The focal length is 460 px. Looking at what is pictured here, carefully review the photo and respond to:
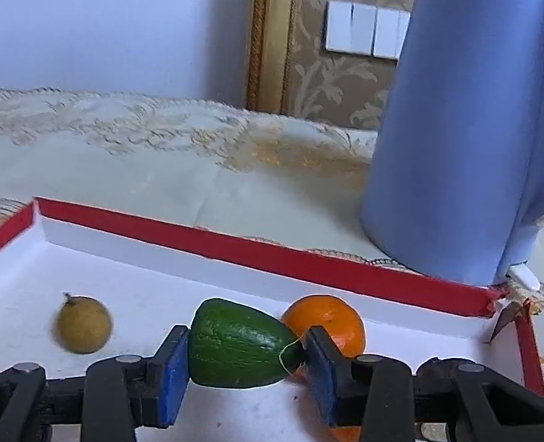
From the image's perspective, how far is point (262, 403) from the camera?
213 millimetres

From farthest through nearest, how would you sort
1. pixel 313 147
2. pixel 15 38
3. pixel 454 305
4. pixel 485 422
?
1. pixel 15 38
2. pixel 313 147
3. pixel 454 305
4. pixel 485 422

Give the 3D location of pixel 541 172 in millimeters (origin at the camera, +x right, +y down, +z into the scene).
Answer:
(177, -32, 268)

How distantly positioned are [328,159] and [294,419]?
0.319 m

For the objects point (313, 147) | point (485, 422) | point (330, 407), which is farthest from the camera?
point (313, 147)

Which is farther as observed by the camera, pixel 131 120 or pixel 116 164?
pixel 131 120

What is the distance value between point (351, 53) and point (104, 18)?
48.0 cm

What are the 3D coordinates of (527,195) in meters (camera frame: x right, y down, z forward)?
(0.170, -0.017, 0.277)

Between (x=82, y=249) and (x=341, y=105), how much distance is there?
0.643 meters

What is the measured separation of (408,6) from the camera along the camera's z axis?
0.747 meters

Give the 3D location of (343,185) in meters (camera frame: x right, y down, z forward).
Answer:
(0.066, -0.033, 0.428)

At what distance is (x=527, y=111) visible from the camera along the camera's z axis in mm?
256

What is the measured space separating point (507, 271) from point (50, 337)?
0.992 feet

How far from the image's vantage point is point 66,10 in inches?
31.31

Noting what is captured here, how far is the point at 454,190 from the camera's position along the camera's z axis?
289mm

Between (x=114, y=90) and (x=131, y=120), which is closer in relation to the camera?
(x=131, y=120)

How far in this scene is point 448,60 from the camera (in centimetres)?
26.7

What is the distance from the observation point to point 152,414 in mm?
90

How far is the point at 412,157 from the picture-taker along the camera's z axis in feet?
0.999

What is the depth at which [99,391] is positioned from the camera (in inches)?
3.07

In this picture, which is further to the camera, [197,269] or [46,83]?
[46,83]

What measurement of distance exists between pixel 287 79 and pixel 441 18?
0.563m
